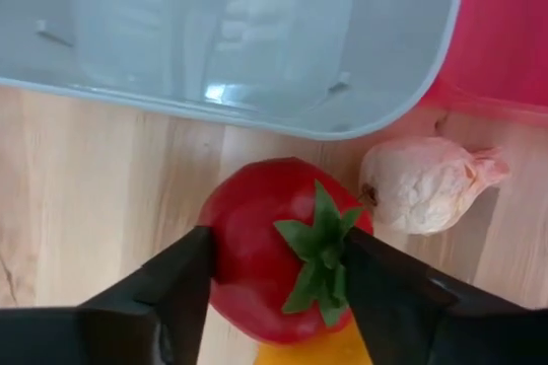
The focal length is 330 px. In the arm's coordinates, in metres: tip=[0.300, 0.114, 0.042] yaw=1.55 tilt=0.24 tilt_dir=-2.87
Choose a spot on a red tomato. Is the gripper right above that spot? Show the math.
Red tomato: pixel (266, 196)
Going straight down, the gripper lands at: (276, 243)
Offset right in the image ~ -0.003 m
Offset up in the image ~ 0.017 m
Image right, in the arm's axes = (cos(yaw), sin(yaw)) = (cos(1.55), sin(1.55)) = (0.021, 1.000)
Image up, in the arm's axes = (-sin(yaw), cos(yaw)) = (-1.000, 0.021)
Move = offset right * image right + offset up * image up = -0.003 * (0.021, 1.000) + 0.017 * (-1.000, 0.021) = (-0.017, -0.003) m
Target = tip + move = (0.300, 0.114) + (-0.017, -0.003) = (0.283, 0.111) m
Length of the move = sqrt((-0.017)**2 + (-0.003)**2) = 0.017 m
Lined up (within 0.02 m)? 0.017 < 0.02, so yes
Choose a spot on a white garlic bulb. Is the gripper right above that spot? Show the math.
White garlic bulb: pixel (423, 177)
Going straight down, the gripper lands at: (276, 243)
Offset right in the image ~ 0.053 m
Offset up in the image ~ 0.021 m
Image right, in the arm's axes = (cos(yaw), sin(yaw)) = (cos(1.55), sin(1.55)) = (0.021, 1.000)
Image up, in the arm's axes = (-sin(yaw), cos(yaw)) = (-1.000, 0.021)
Move = offset right * image right + offset up * image up = 0.053 * (0.021, 1.000) + 0.021 * (-1.000, 0.021) = (-0.020, 0.053) m
Target = tip + move = (0.300, 0.114) + (-0.020, 0.053) = (0.280, 0.167) m
Length of the move = sqrt((-0.020)**2 + 0.053**2) = 0.057 m
Lined up (within 0.02 m)? 0.057 >= 0.02, so no
